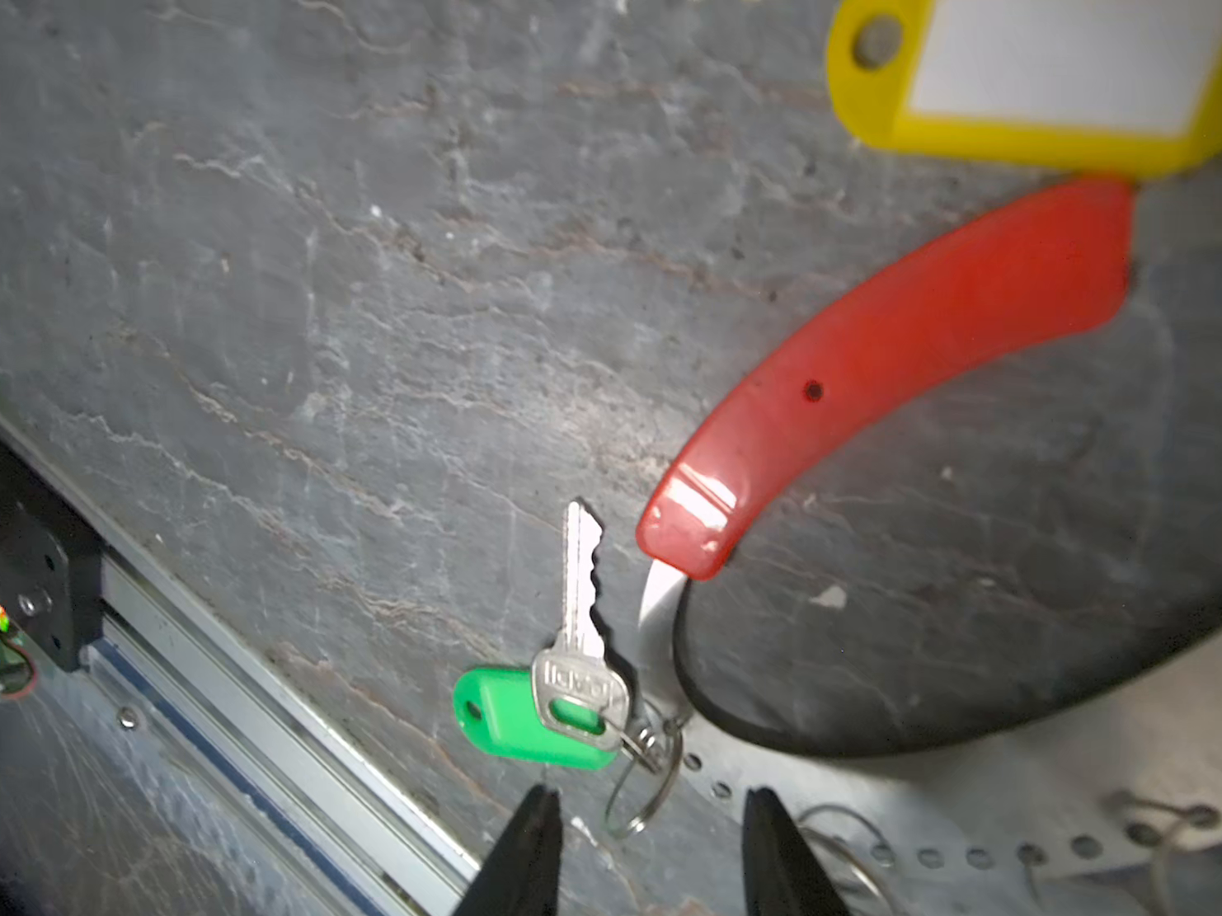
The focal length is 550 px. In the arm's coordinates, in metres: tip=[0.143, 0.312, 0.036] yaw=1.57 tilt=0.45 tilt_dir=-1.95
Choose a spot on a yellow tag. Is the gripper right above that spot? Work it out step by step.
Yellow tag: at (1129, 87)
Spot straight below the gripper: (693, 719)
Error right in the picture ≈ 0.052 m
Error up in the picture ≈ 0.100 m
Picture right, in the arm's axes = (cos(yaw), sin(yaw)) = (cos(1.57), sin(1.57)) = (0.001, 1.000)
Picture up, in the arm's axes = (-sin(yaw), cos(yaw)) = (-1.000, 0.001)
Move = error right × picture right + error up × picture up = 0.052 × (0.001, 1.000) + 0.100 × (-1.000, 0.001) = (-0.100, 0.052) m
Goal = tip + move = (0.143, 0.312) + (-0.100, 0.052) = (0.043, 0.364) m
Length of the move = √((-0.100)² + 0.052²) = 0.113 m
Lined up (within 0.02 m)? 0.113 ≥ 0.02, so no
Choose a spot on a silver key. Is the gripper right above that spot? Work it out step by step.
Silver key: at (574, 678)
Spot straight below the gripper: (693, 719)
Error right in the picture ≈ -0.028 m
Error up in the picture ≈ 0.003 m
Picture right, in the arm's axes = (cos(yaw), sin(yaw)) = (cos(1.57), sin(1.57)) = (0.001, 1.000)
Picture up, in the arm's axes = (-sin(yaw), cos(yaw)) = (-1.000, 0.001)
Move = error right × picture right + error up × picture up = -0.028 × (0.001, 1.000) + 0.003 × (-1.000, 0.001) = (-0.003, -0.028) m
Goal = tip + move = (0.143, 0.312) + (-0.003, -0.028) = (0.140, 0.284) m
Length of the move = √((-0.003)² + (-0.028)²) = 0.028 m
Lined up (within 0.02 m)? 0.028 ≥ 0.02, so no
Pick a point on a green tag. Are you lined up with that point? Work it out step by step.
Green tag: at (497, 712)
Spot straight below the gripper: (693, 719)
Error right in the picture ≈ -0.049 m
Error up in the picture ≈ -0.012 m
Picture right, in the arm's axes = (cos(yaw), sin(yaw)) = (cos(1.57), sin(1.57)) = (0.001, 1.000)
Picture up, in the arm's axes = (-sin(yaw), cos(yaw)) = (-1.000, 0.001)
Move = error right × picture right + error up × picture up = -0.049 × (0.001, 1.000) + (-0.012) × (-1.000, 0.001) = (0.012, -0.049) m
Goal = tip + move = (0.143, 0.312) + (0.012, -0.049) = (0.155, 0.263) m
Length of the move = √(0.012² + (-0.049)²) = 0.050 m
Lined up (within 0.02 m)? 0.050 ≥ 0.02, so no
